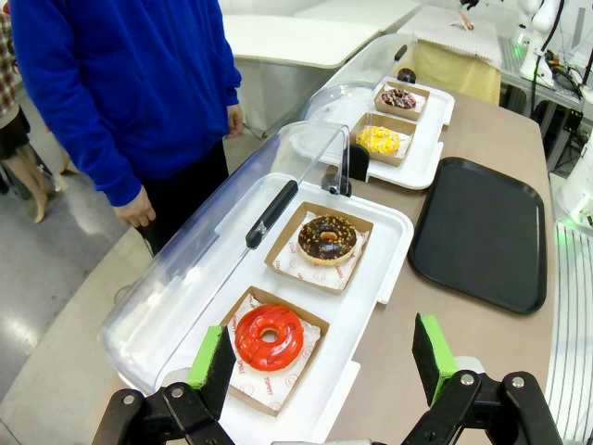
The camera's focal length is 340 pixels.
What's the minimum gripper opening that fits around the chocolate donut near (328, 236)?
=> Approx. 91 millimeters.
